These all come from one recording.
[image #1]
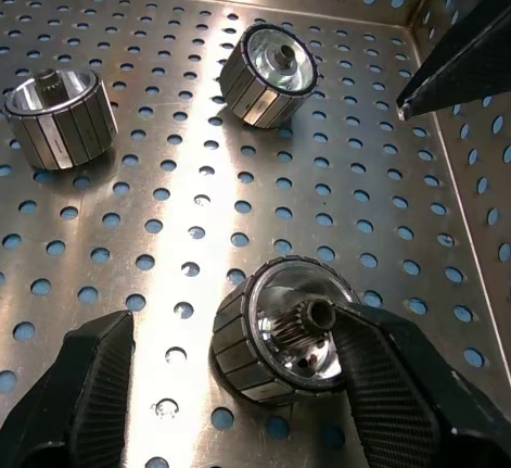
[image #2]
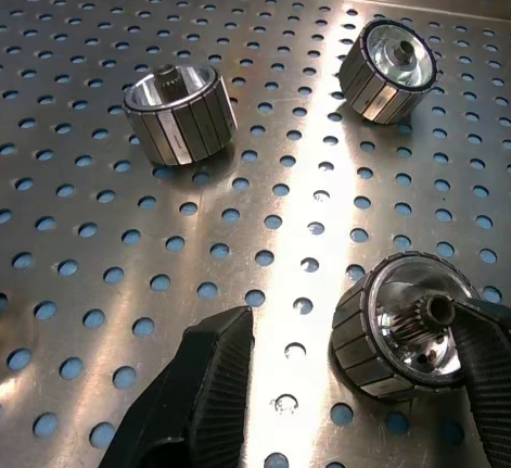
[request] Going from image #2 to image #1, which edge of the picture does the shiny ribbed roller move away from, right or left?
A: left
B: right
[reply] B
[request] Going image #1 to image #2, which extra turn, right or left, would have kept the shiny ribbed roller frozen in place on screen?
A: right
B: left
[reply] A
